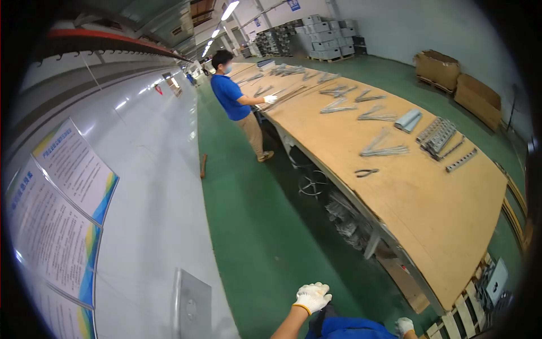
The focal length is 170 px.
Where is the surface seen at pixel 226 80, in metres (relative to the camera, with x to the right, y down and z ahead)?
(-0.442, -0.973, 1.472)

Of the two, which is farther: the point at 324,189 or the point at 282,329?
the point at 324,189

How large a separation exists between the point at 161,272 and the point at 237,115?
5.140 ft

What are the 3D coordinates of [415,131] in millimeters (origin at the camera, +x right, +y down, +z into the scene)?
(969, -326, 839)

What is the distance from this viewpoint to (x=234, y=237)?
171.0 cm

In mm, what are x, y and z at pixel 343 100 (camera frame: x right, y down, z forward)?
(620, -683, 1310)

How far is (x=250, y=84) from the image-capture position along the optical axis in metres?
2.365

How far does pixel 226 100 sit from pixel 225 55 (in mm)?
471

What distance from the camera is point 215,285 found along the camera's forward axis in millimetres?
1288

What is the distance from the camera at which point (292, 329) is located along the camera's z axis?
0.349 m

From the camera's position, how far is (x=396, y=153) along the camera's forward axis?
83.2cm

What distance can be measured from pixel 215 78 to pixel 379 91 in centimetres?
156.3

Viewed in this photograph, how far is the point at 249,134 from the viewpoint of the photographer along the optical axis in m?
1.961

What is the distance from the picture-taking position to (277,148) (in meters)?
2.374

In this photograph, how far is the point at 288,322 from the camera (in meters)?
0.371

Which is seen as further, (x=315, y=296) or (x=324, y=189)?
(x=324, y=189)

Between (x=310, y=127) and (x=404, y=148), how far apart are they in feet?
2.343

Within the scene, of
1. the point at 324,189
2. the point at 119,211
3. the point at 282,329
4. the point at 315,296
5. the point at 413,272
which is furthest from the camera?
the point at 324,189

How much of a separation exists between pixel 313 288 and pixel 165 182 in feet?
5.109

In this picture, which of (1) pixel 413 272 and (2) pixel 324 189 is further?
(2) pixel 324 189

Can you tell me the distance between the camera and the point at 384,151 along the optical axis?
34.89 inches

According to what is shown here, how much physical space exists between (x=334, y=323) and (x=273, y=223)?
1.263m

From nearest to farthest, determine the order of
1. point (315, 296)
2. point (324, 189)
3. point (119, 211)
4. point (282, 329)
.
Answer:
1. point (282, 329)
2. point (315, 296)
3. point (119, 211)
4. point (324, 189)
